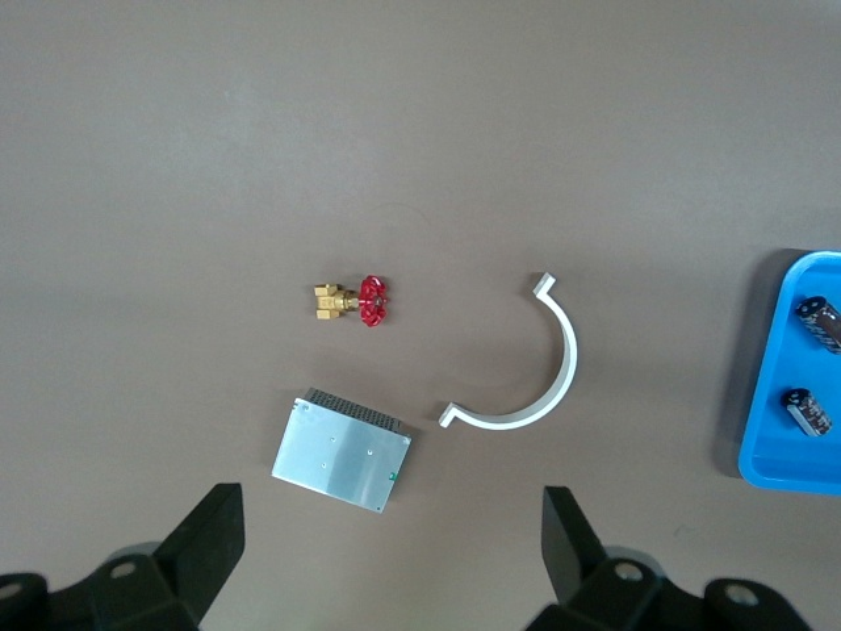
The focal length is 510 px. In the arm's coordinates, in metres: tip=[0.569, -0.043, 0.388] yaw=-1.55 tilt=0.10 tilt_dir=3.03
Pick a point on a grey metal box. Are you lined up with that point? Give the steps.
Grey metal box: pixel (339, 454)
Where the gripper would land: (419, 311)
Error right in the picture ≈ -0.089 m
Error up in the picture ≈ -0.148 m
Picture right, in the arm's axes = (cos(yaw), sin(yaw)) = (cos(-1.55), sin(-1.55)) = (0.021, -1.000)
Picture up, in the arm's axes = (-sin(yaw), cos(yaw)) = (1.000, 0.021)
Move = error right · picture right + error up · picture up = -0.089 · (0.021, -1.000) + (-0.148) · (1.000, 0.021) = (-0.150, 0.086) m
Target = tip + move = (0.569, -0.043) + (-0.150, 0.086) = (0.419, 0.043) m
Distance to move = √((-0.150)² + 0.086²) = 0.173 m
Lined up (within 0.02 m)? 0.173 ≥ 0.02, so no
